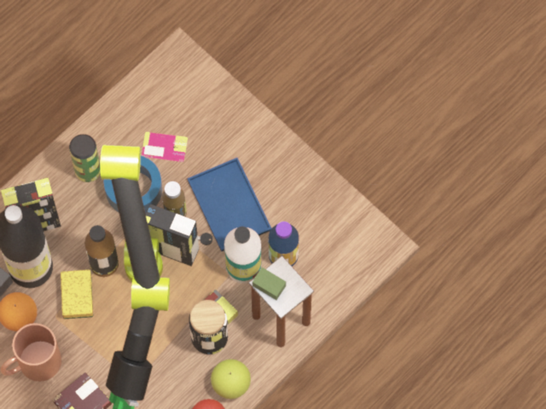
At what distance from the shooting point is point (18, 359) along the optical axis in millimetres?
4174

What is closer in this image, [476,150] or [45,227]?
[45,227]

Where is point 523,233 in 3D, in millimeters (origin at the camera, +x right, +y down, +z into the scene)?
(600, 69, 5308)

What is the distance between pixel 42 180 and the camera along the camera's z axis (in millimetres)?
4235

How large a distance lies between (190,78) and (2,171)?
1.012 meters

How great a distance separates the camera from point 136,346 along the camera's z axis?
149.89 inches

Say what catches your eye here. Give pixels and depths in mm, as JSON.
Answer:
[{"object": "mug", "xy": [34, 354], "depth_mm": 4291}, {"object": "box", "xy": [173, 234], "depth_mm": 4213}]

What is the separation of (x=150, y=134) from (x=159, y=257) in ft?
0.911

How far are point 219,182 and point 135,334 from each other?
67.8cm

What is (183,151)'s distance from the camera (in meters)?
4.441

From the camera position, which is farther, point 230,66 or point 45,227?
point 230,66

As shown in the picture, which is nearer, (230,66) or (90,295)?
(90,295)

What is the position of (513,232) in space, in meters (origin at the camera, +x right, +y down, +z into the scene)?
(0.576, 0.066, 5.308)

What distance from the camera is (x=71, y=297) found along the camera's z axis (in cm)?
430.5

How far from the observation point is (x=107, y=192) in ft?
14.305

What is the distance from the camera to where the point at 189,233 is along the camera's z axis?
4.202 m

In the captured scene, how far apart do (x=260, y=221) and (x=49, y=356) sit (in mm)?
495

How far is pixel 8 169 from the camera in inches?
211.28
